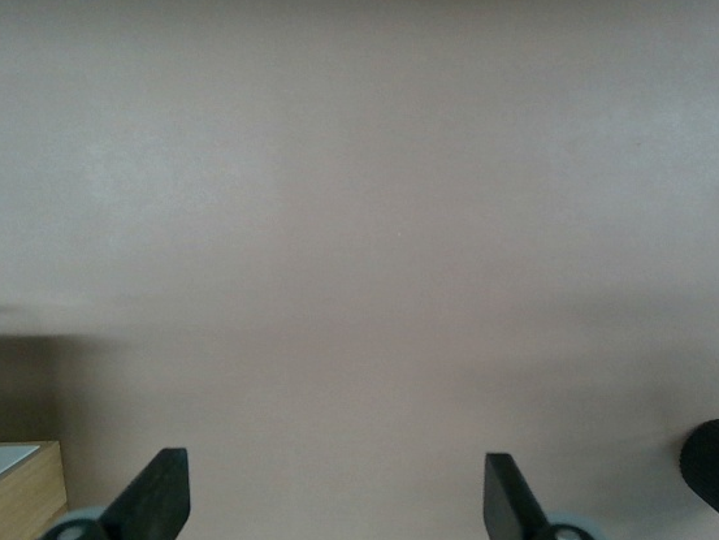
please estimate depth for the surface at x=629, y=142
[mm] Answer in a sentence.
The surface at x=629, y=142 has a depth from the camera of 517 millimetres.
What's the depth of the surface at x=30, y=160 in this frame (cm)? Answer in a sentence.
The distance from the camera to the surface at x=30, y=160 is 54.7 centimetres.
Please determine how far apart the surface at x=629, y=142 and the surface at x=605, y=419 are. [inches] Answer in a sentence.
A straight line from the surface at x=629, y=142 to the surface at x=605, y=419 would be 12.0 inches long.
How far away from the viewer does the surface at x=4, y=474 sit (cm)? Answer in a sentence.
Along the camera's viewing axis, the surface at x=4, y=474 is 50.9 centimetres out.
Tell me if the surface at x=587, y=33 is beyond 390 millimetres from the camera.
Yes.
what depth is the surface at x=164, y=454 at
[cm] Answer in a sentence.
The estimated depth of the surface at x=164, y=454 from the camera is 14.3 centimetres.
